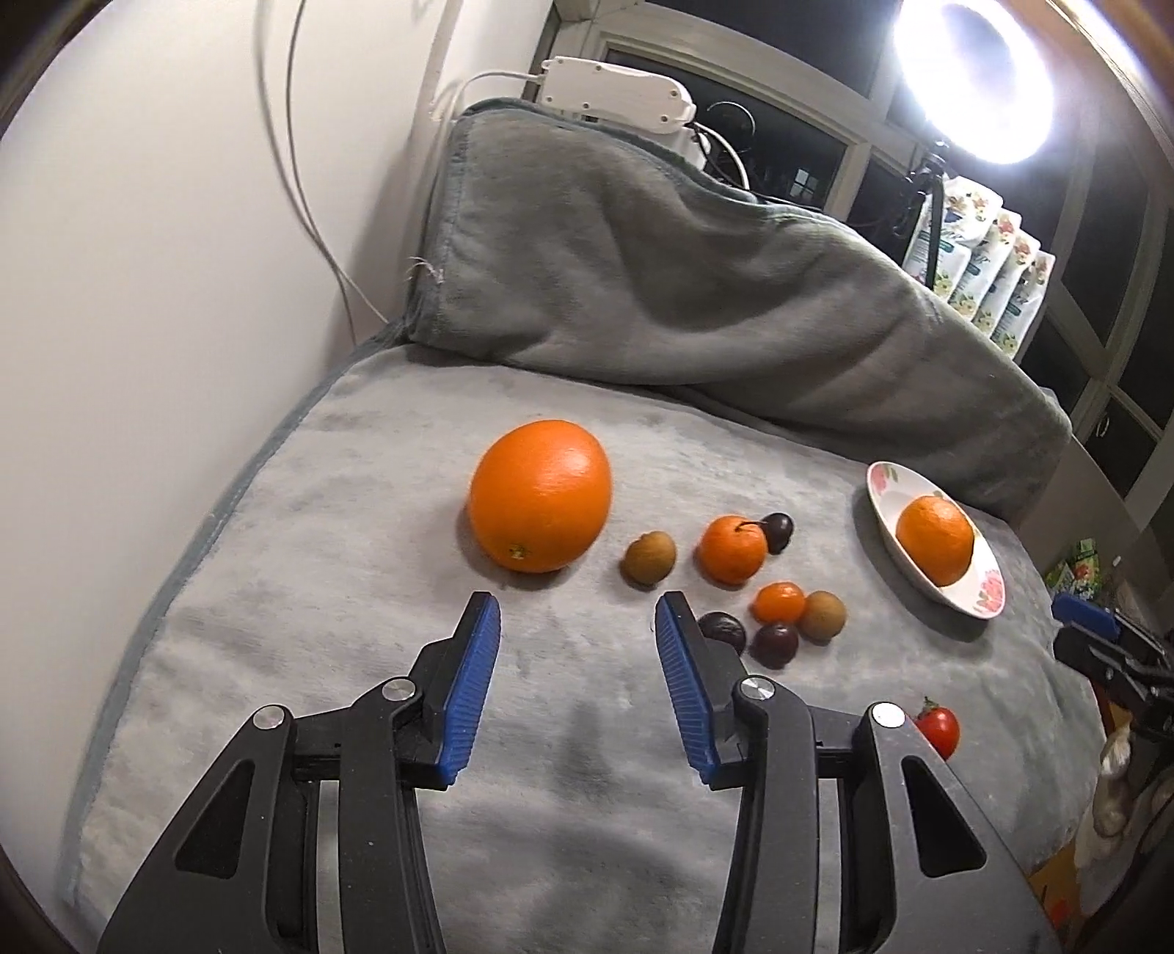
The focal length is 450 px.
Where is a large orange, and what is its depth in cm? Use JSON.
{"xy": [541, 495], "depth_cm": 17.8}
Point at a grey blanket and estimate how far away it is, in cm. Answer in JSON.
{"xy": [366, 601], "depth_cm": 16.7}
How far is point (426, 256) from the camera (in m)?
0.27
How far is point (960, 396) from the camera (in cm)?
34.1
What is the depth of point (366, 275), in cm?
29.0
